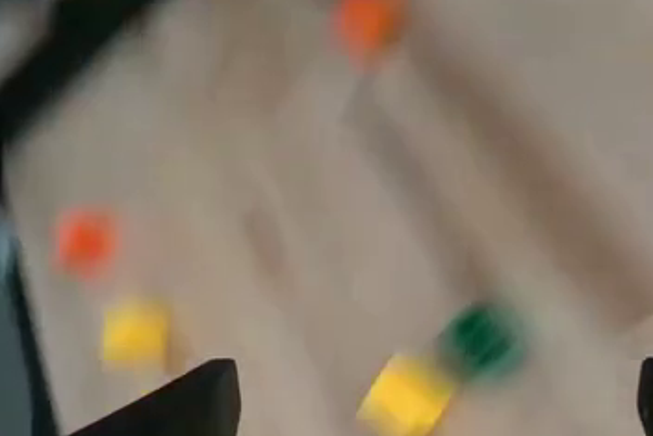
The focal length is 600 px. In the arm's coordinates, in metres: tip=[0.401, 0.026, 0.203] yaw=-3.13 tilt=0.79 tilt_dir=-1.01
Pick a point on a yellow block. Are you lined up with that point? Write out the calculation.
Yellow block: pixel (407, 399)
Going straight down, the gripper lands at: (616, 433)
Offset right in the picture ≈ -0.095 m
Offset up in the picture ≈ 0.017 m
Picture right, in the arm's axes = (cos(yaw), sin(yaw)) = (cos(-3.13), sin(-3.13)) = (-1.000, -0.012)
Picture up, in the arm's axes = (-sin(yaw), cos(yaw)) = (0.012, -1.000)
Move = offset right × picture right + offset up × picture up = -0.095 × (-1.000, -0.012) + 0.017 × (0.012, -1.000) = (0.095, -0.016) m
Target = tip + move = (0.401, 0.026) + (0.095, -0.016) = (0.496, 0.010) m
Distance to move = √(0.095² + (-0.016)²) = 0.096 m
Lined up (within 0.02 m)? 0.096 ≥ 0.02, so no
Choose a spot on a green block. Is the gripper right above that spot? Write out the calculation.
Green block: pixel (479, 336)
Going straight down, the gripper lands at: (616, 433)
Offset right in the picture ≈ -0.060 m
Offset up in the picture ≈ 0.050 m
Picture right, in the arm's axes = (cos(yaw), sin(yaw)) = (cos(-3.13), sin(-3.13)) = (-1.000, -0.012)
Picture up, in the arm's axes = (-sin(yaw), cos(yaw)) = (0.012, -1.000)
Move = offset right × picture right + offset up × picture up = -0.060 × (-1.000, -0.012) + 0.050 × (0.012, -1.000) = (0.061, -0.049) m
Target = tip + move = (0.401, 0.026) + (0.061, -0.049) = (0.462, -0.023) m
Distance to move = √(0.061² + (-0.049)²) = 0.078 m
Lined up (within 0.02 m)? 0.078 ≥ 0.02, so no
